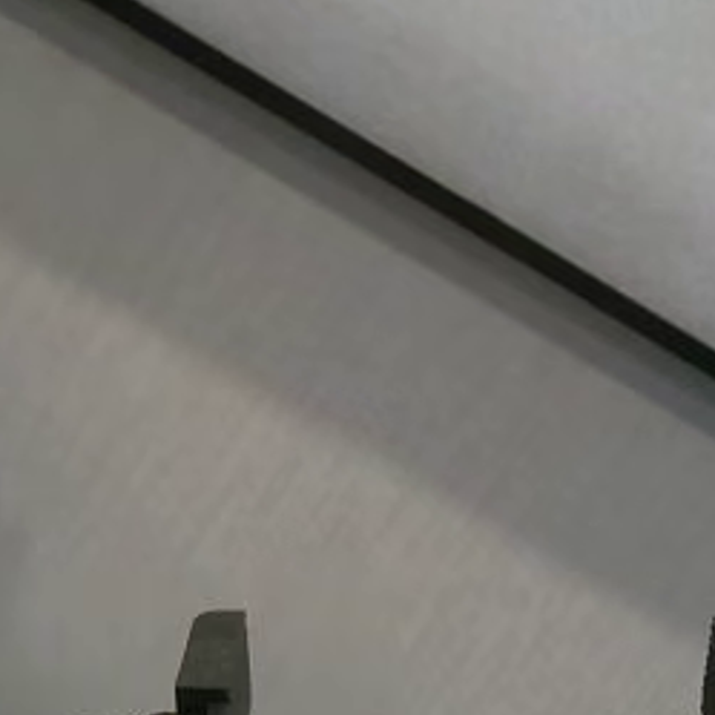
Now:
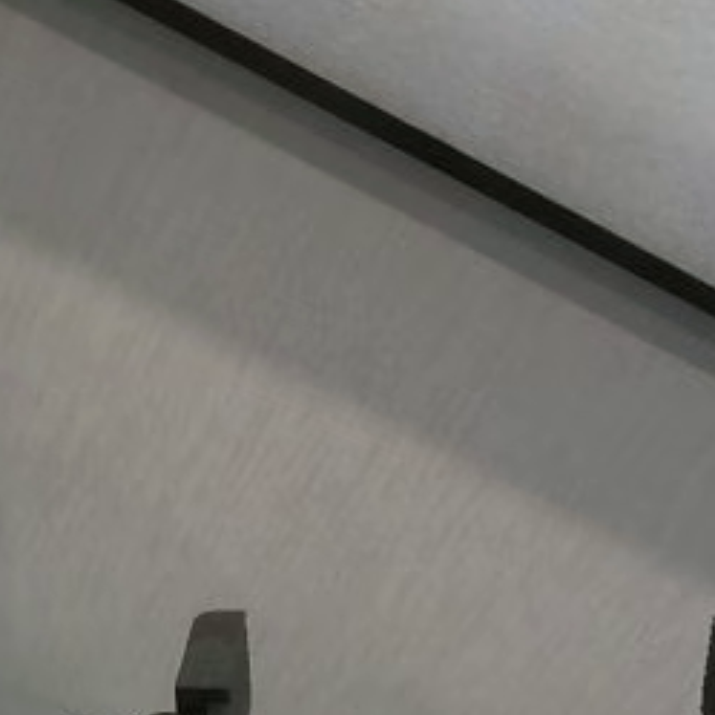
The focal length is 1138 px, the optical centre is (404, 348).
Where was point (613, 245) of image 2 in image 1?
[645, 319]
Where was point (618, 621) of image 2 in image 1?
[629, 686]
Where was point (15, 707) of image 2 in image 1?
out of view
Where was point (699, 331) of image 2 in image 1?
out of view
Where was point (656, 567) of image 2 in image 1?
[669, 634]
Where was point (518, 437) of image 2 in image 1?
[541, 500]
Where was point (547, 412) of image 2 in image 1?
[570, 476]
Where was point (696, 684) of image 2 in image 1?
out of view
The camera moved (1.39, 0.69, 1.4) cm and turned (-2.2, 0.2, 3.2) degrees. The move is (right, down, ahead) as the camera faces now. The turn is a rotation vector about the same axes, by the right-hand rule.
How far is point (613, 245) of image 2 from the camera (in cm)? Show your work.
Match in image 1: (645, 319)
Lens distortion: small
Without the rotation = (645, 319) rotated by (2.2, -0.2, -3.2) degrees = (638, 262)
Disparity in x = 638 - 613 = 25 px
Pixels from centre = 638 - 404 = 234 px
Depth = (focal length · move right - pixels from centre · move ahead) / disparity = (1138 · 1.39 - 234 · 1.4) / 25 = (1581.82 - 327.6) / 25 = 1254.22 / 25 = 50.2 cm
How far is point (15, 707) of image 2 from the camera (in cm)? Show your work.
Match in image 1: out of view, so can't triangulate
Depth ≈ 61.1 cm
